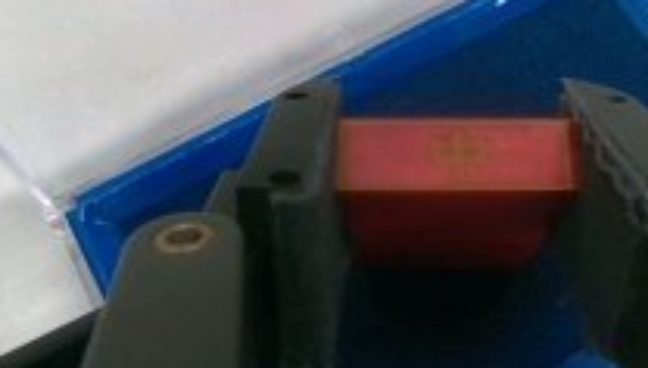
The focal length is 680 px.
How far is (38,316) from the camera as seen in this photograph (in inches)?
5.86

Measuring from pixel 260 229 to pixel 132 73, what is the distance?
4.10 inches

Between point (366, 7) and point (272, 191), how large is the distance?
10.5cm

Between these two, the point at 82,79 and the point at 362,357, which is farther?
the point at 82,79

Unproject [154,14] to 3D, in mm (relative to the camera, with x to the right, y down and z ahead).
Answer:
(-41, -42, 175)

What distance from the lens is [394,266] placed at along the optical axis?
0.128 m

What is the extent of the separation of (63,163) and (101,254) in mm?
37

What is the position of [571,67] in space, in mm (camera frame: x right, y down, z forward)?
(54, -25, 142)

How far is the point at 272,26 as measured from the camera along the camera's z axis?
171 mm

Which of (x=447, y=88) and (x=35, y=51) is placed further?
(x=35, y=51)

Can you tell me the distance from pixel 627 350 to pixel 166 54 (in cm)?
13.0

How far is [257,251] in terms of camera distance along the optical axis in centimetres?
7.9

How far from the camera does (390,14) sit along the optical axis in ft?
0.554

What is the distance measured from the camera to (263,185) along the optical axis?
7.7cm

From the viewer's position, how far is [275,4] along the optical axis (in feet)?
0.567

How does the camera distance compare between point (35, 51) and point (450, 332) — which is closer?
point (450, 332)

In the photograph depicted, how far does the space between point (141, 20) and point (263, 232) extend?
11.4cm

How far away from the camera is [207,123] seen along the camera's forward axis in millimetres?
163

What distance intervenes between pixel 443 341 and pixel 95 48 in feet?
0.364

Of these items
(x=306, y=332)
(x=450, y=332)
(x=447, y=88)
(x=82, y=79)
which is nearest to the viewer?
(x=306, y=332)

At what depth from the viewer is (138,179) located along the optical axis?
0.138 metres

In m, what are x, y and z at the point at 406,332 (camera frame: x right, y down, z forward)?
(0.016, 0.028, 0.125)

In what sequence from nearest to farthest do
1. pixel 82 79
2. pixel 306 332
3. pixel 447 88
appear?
pixel 306 332 < pixel 447 88 < pixel 82 79
